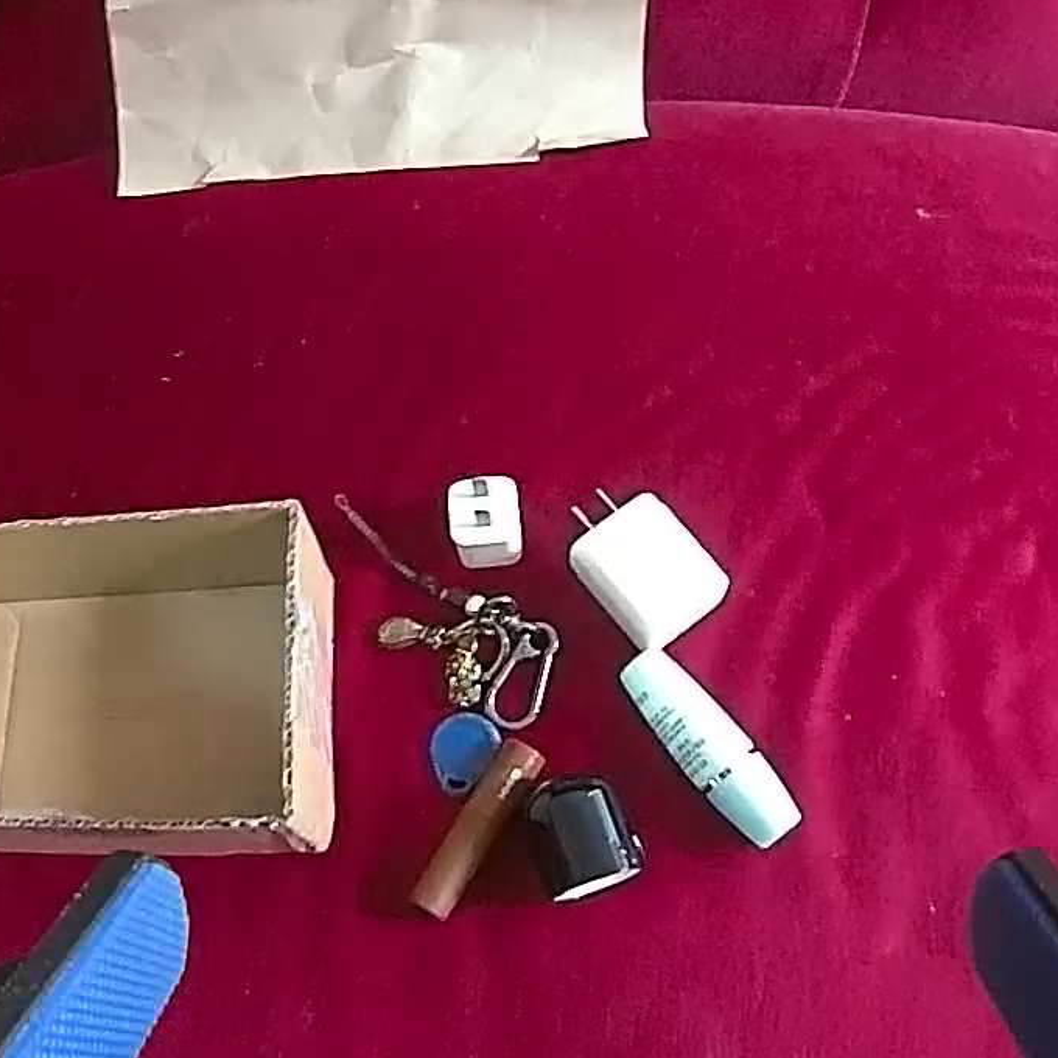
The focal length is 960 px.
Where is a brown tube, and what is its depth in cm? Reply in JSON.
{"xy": [503, 791], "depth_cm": 34.5}
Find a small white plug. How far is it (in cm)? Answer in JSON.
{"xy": [486, 509], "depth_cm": 36.6}
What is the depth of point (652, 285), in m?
0.45
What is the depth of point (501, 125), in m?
0.48
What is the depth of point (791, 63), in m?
0.51
